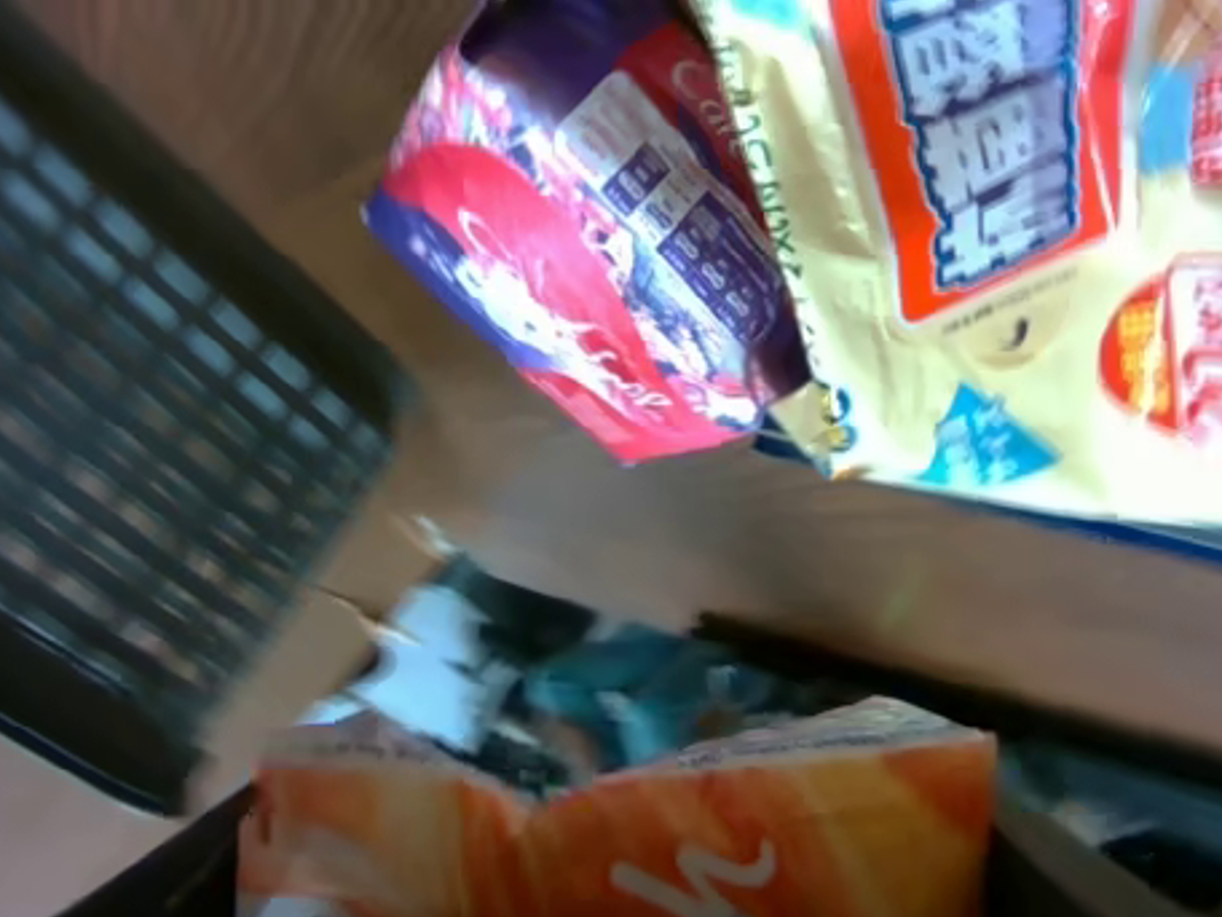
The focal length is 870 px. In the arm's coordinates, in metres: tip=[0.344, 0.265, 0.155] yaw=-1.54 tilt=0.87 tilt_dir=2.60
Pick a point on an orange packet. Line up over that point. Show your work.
Orange packet: at (636, 805)
Spot straight below the gripper: (1046, 108)
Offset right in the picture ~ 0.003 m
Offset up in the picture ~ 0.023 m (measured parallel to the ground, though from here the point appears below the landing spot)
Picture right, in the arm's axes = (cos(yaw), sin(yaw)) = (cos(-1.54), sin(-1.54)) = (0.031, -1.000)
Picture up, in the arm's axes = (-sin(yaw), cos(yaw)) = (1.000, 0.031)
Move = offset right * picture right + offset up * picture up = 0.003 * (0.031, -1.000) + 0.023 * (1.000, 0.031) = (0.023, -0.002) m
Target = tip + move = (0.344, 0.265) + (0.023, -0.002) = (0.367, 0.263) m
Length of the move = sqrt(0.023**2 + (-0.002)**2) = 0.023 m
Lined up already (within 0.02 m)? 0.023 >= 0.02, so no
